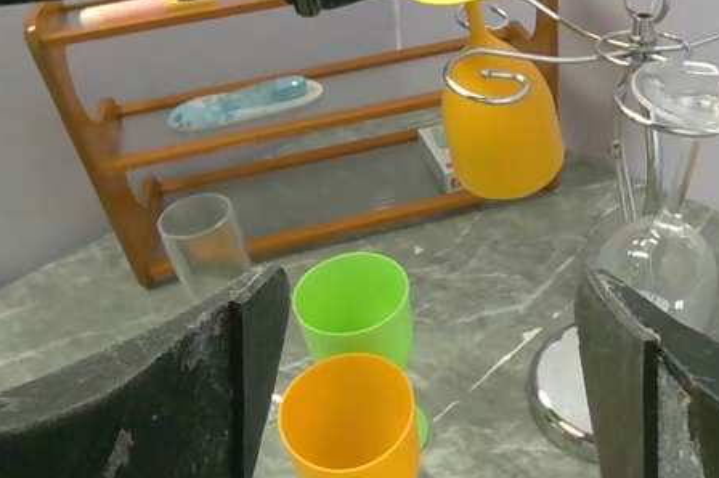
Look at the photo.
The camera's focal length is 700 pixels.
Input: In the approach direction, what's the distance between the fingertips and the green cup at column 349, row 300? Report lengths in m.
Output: 0.200 metres
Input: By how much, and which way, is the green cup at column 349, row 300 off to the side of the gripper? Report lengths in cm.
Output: Left: 7.9 centimetres
